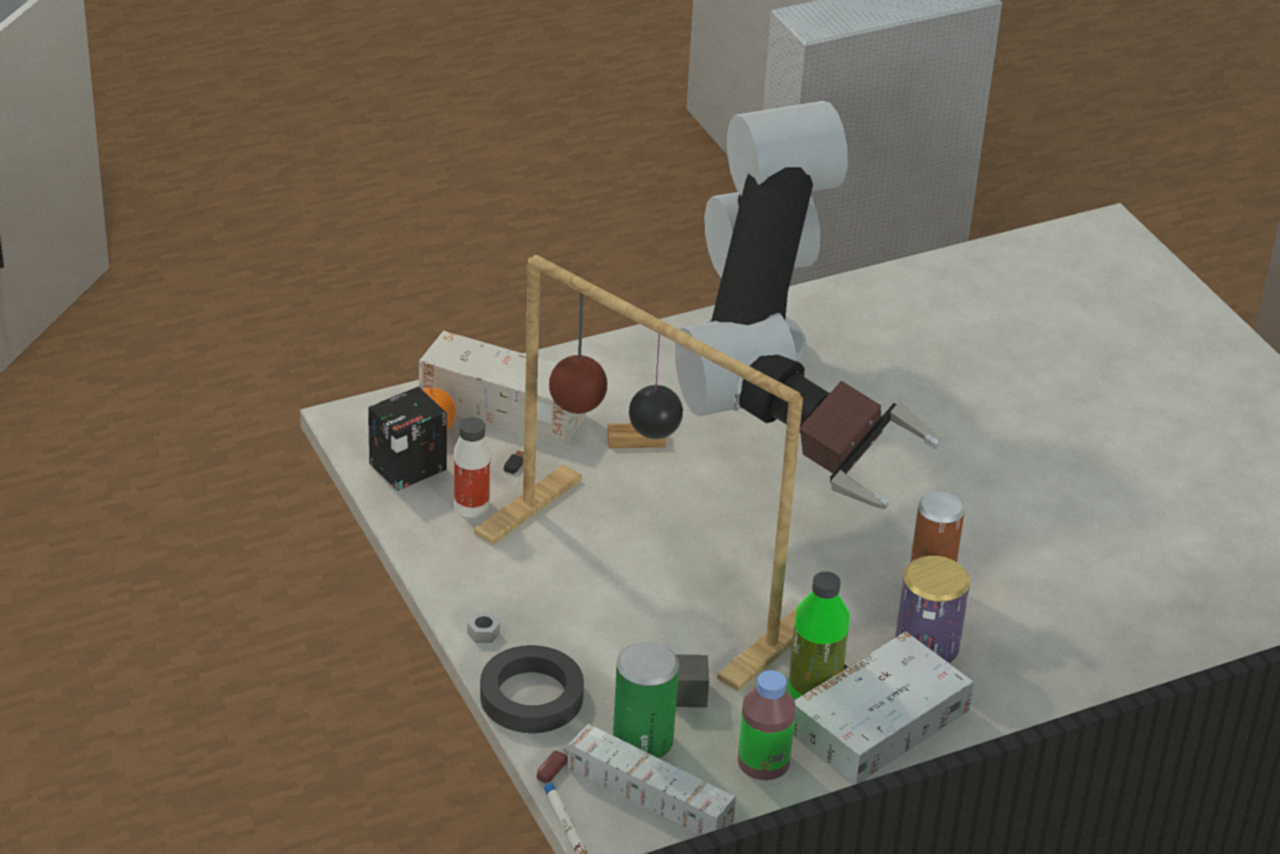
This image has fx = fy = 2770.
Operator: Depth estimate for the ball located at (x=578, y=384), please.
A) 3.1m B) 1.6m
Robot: A)
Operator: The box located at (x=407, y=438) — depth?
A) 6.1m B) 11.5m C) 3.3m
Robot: C)
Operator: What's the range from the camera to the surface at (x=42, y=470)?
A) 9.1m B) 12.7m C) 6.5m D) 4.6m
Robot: D)
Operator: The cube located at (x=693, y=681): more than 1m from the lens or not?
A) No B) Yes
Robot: B)
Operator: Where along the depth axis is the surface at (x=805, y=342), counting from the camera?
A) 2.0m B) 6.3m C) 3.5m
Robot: C)
